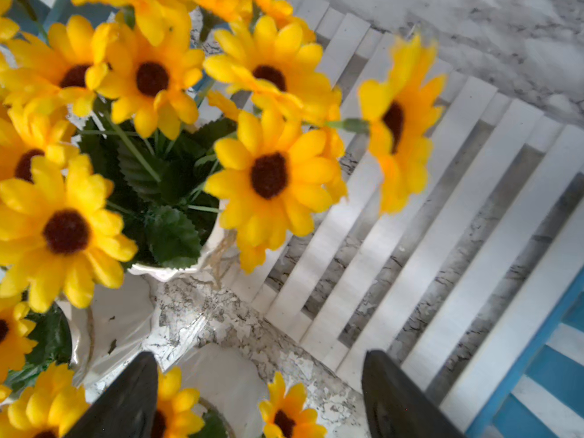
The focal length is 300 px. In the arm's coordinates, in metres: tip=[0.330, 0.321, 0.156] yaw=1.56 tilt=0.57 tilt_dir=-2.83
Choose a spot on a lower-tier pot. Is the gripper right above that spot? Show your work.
Lower-tier pot: pixel (109, 322)
Going straight down, the gripper lands at: (288, 285)
Offset right in the picture ≈ -0.123 m
Offset up in the picture ≈ -0.023 m
Picture right, in the arm's axes = (cos(yaw), sin(yaw)) = (cos(1.56), sin(1.56)) = (0.011, 1.000)
Picture up, in the arm's axes = (-sin(yaw), cos(yaw)) = (-1.000, 0.011)
Move = offset right · picture right + offset up · picture up = -0.123 · (0.011, 1.000) + (-0.023) · (-1.000, 0.011) = (0.022, -0.123) m
Target = tip + move = (0.330, 0.321) + (0.022, -0.123) = (0.352, 0.198) m
Length of the move = √(0.022² + (-0.123)²) = 0.125 m
Lined up (within 0.02 m)? 0.125 ≥ 0.02, so no
